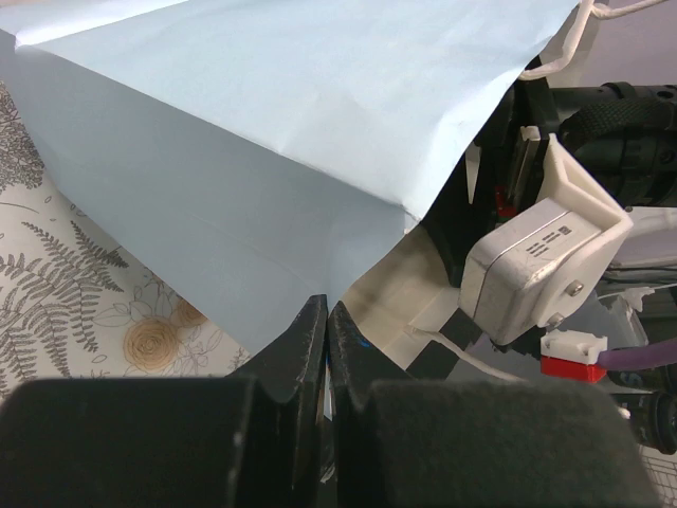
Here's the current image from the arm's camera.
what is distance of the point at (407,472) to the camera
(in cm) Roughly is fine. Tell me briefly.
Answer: The point at (407,472) is at a depth of 3cm.
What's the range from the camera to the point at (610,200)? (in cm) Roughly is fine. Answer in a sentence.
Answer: The point at (610,200) has a depth from the camera of 14cm.
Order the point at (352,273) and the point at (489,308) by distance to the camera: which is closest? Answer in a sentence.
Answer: Depth-wise, of the point at (352,273) and the point at (489,308), the nearer is the point at (352,273).
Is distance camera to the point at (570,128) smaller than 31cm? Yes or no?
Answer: yes
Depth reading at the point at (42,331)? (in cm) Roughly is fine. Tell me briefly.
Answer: The point at (42,331) lies at roughly 27cm from the camera.
